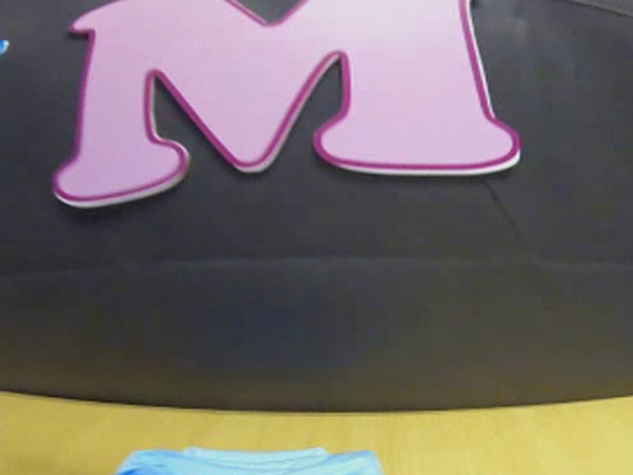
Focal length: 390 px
Question: What is the distance between the camera and the point at 609,457? A rough figure will do.
Answer: 26 centimeters

Question: Is the point at 394,372 less than 80 centimeters away from where the picture was taken? (yes/no)
Answer: Yes

Question: Estimate how far the point at 394,372 lies from the point at 502,236 in the physical scene. A rough figure will do.
Answer: 19 centimeters

Question: In this picture, how far from the camera is the point at 275,372? A rough figure will do.
Answer: 38 centimeters

Question: So how far away from us is the point at 417,402 in this picture? A rough figure will do.
Answer: 38 centimeters

Question: How far from the camera would you say the point at 502,236 is? A rough figure will do.
Answer: 31 centimeters

Question: Could you estimate how far the point at 116,176 is from the camera? A rough figure will do.
Answer: 31 centimeters

